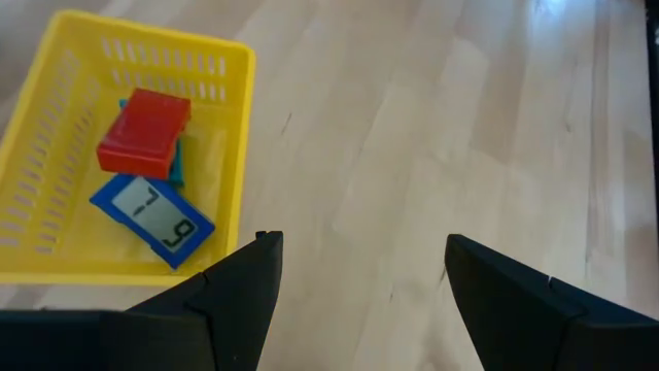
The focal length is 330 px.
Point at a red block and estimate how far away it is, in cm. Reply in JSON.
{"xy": [144, 131], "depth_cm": 18.9}
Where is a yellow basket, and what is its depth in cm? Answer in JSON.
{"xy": [239, 76], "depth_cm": 22.7}
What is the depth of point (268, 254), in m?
0.089
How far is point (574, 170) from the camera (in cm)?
35.2
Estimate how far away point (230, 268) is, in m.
0.077
